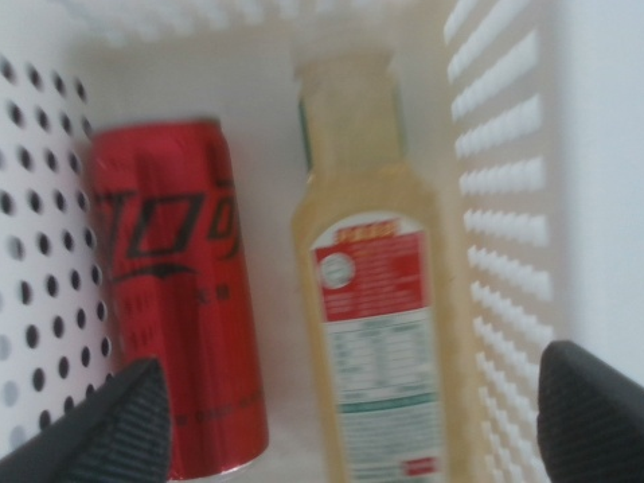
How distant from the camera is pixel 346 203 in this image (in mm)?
210

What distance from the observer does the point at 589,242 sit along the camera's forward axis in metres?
0.28

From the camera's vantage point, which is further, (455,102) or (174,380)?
(455,102)

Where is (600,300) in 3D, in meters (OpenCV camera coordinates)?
(0.130, 0.028, 0.281)

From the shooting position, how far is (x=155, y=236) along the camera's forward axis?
0.735 ft

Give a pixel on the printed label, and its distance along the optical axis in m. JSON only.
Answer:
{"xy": [379, 295], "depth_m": 0.208}

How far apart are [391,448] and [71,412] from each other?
143 mm

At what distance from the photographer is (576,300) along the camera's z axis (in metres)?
0.24

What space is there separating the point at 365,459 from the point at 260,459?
0.07 meters

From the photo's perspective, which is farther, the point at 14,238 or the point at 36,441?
the point at 14,238

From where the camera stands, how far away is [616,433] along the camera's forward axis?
88mm

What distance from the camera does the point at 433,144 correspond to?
0.837ft

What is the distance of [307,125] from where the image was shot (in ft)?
0.74

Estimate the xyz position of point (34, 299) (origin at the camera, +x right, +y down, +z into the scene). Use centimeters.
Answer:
(-10.1, 2.0, 21.9)

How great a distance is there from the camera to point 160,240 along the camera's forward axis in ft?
0.73

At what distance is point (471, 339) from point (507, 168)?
0.08m

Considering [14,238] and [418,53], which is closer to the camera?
[14,238]

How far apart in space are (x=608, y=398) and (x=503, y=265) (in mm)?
132

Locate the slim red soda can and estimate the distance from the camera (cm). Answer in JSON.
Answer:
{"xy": [184, 287], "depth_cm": 22.6}
